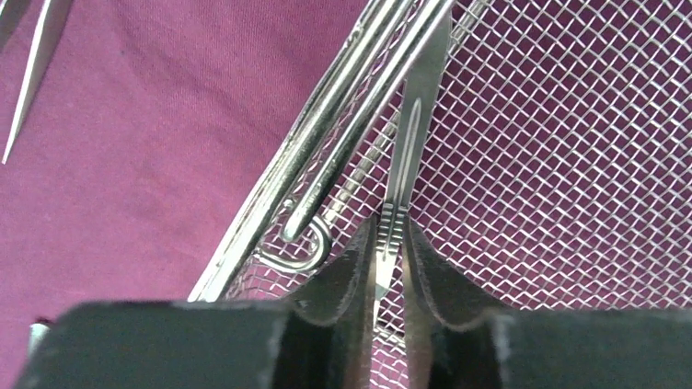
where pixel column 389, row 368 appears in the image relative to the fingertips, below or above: below
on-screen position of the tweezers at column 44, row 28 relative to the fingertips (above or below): above
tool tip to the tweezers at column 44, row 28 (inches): 5
